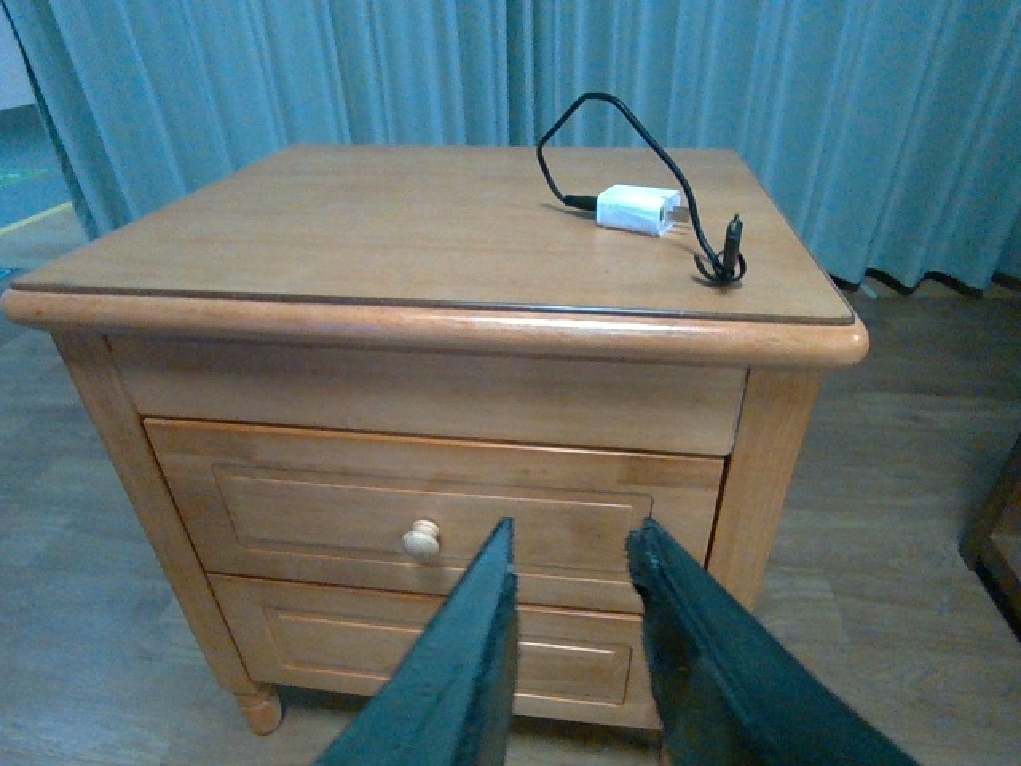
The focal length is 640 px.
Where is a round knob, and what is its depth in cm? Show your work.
Pixel: (420, 543)
Edge pixels: (421, 521), (421, 560)
Apparent size = 560 - 521 = 39 px
Real size: about 2.6 cm
Distance = focal length * real size / apparent size = 640 * 2.6 / 39 = 42.7 cm
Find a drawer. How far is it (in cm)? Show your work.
Pixel: (278, 503)
Edge pixels: (173, 499), (706, 538)
Apparent size = sqrt((706 - 173)^2 + (538 - 499)^2) = 534 px
Real size: about 36.9 cm
Distance = focal length * real size / apparent size = 640 * 36.9 / 534 = 44.2 cm
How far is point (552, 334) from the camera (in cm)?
32.7
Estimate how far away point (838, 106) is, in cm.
126.9
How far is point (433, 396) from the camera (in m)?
0.374
